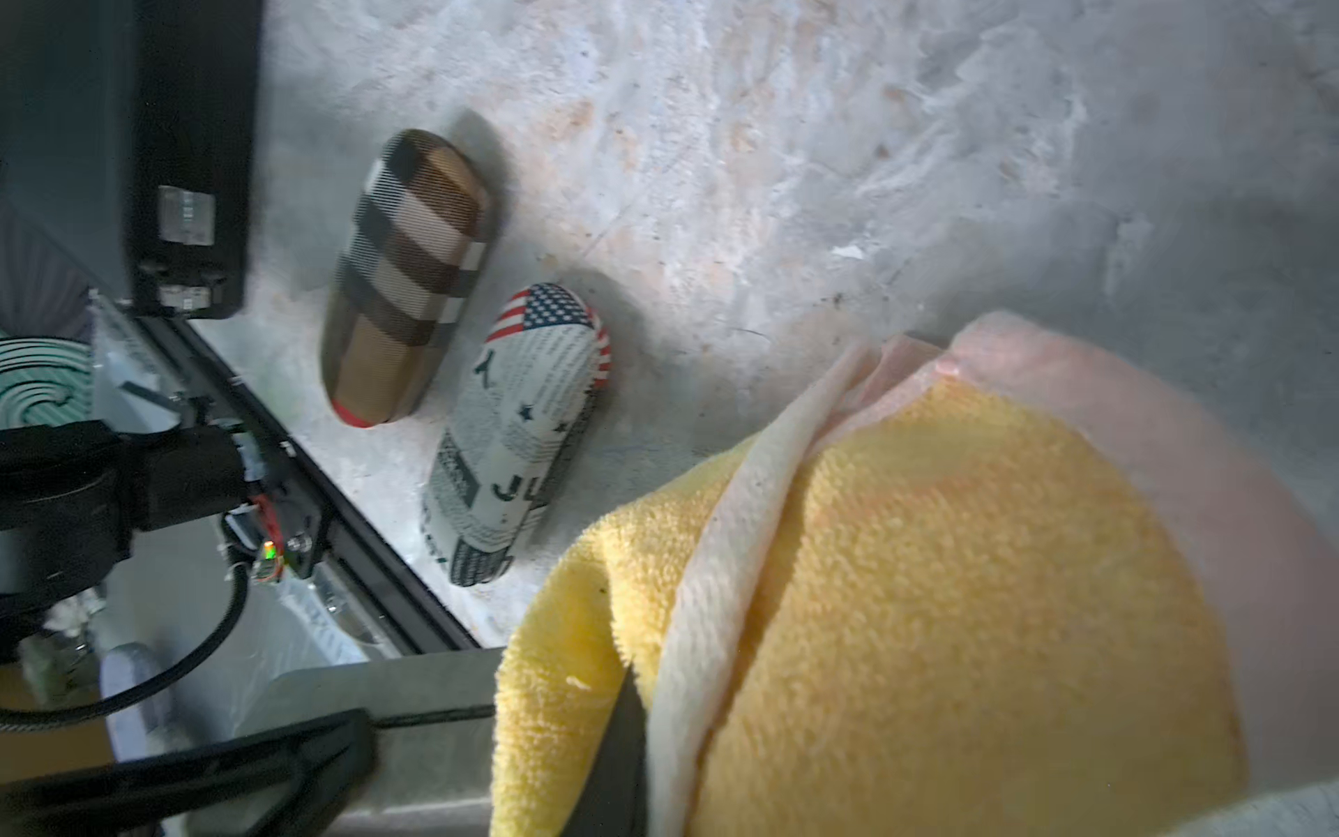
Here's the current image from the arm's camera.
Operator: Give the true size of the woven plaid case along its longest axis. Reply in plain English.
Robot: Roughly 155mm.
